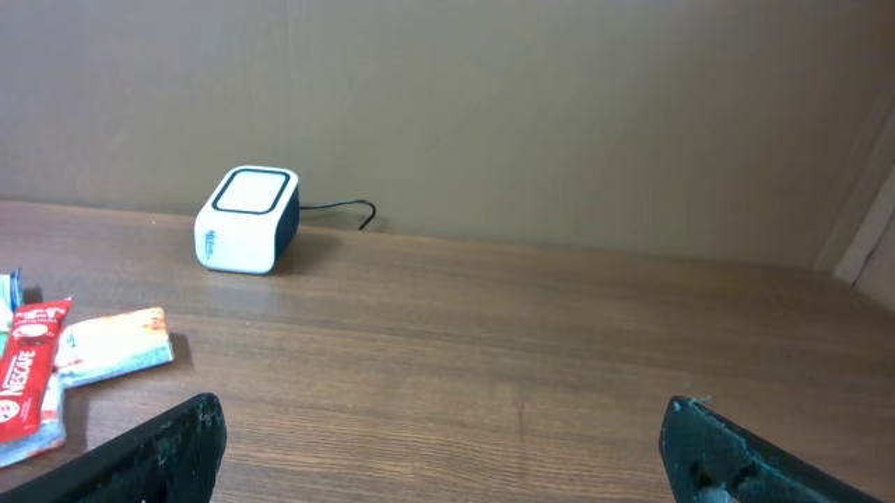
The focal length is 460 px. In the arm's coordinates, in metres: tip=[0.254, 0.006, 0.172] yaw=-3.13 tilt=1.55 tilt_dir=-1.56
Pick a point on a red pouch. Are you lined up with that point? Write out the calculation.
Red pouch: pixel (25, 363)
Spot straight below the gripper: below the picture
Offset right in the picture ≈ -0.269 m
Offset up in the picture ≈ 0.165 m
Picture right, in the arm's axes = (cos(yaw), sin(yaw)) = (cos(-3.13), sin(-3.13)) = (-1.000, -0.012)
Picture up, in the arm's axes = (-sin(yaw), cos(yaw)) = (0.012, -1.000)
Move = offset right × picture right + offset up × picture up = -0.269 × (-1.000, -0.012) + 0.165 × (0.012, -1.000) = (0.271, -0.162) m
New position = tip + move = (0.254, 0.006) + (0.271, -0.162) = (0.525, -0.156) m
Distance to move = √(0.271² + (-0.162)²) = 0.316 m
Lined up (within 0.02 m)? 0.316 ≥ 0.02, so no
